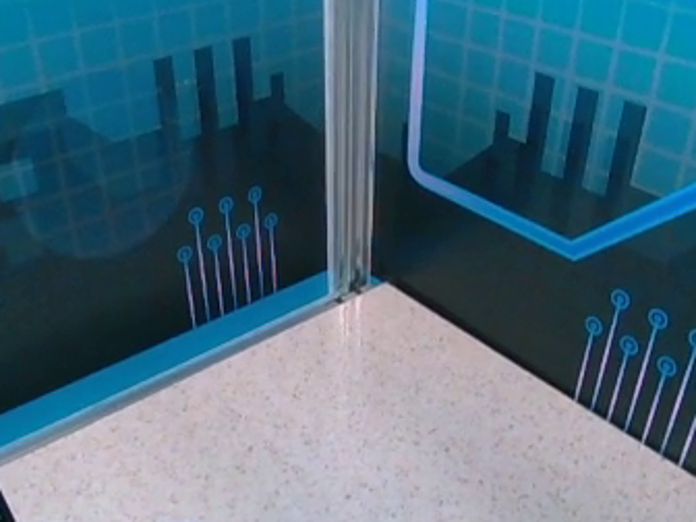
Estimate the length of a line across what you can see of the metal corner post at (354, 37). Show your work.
Real size ≈ 5.5 cm
Endpoints: (324, 37), (378, 37)
Size in the image = 378 − 324 = 54 px
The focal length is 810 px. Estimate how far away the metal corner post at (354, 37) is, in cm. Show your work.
Depth = focal length × real size ÷ size in the image = 810 × 5.5 ÷ 54 = 82.5 cm
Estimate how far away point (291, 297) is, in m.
0.966
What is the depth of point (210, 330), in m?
0.908
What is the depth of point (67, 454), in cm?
74.0
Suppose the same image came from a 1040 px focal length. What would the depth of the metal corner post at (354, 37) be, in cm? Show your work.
Depth = focal length × real size ÷ size in the image = 1040 × 5.5 ÷ 54 = 105.9 cm
